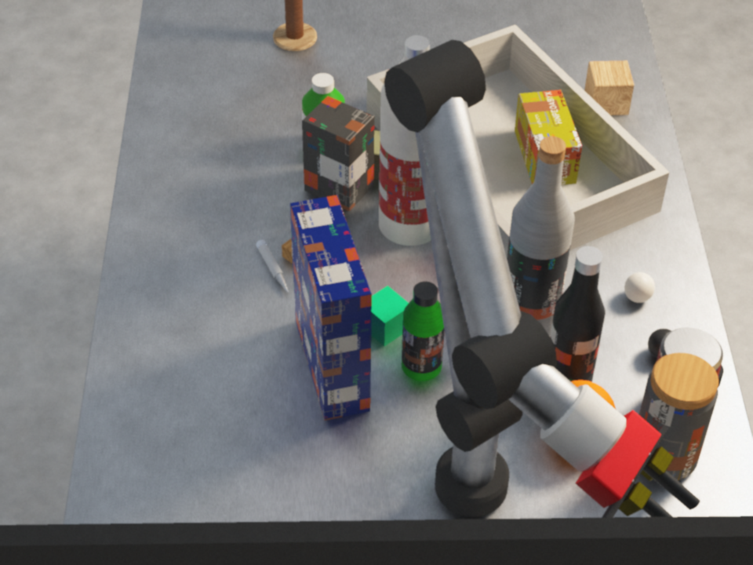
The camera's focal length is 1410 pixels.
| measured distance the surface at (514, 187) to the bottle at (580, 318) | 1.3ft |
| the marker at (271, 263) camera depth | 6.2ft |
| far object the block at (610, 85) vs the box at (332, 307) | the block |
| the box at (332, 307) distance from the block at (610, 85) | 2.3ft |
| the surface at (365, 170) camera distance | 6.5ft |
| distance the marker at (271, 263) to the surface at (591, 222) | 1.4ft |
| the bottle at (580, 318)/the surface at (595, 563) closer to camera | the surface at (595, 563) |
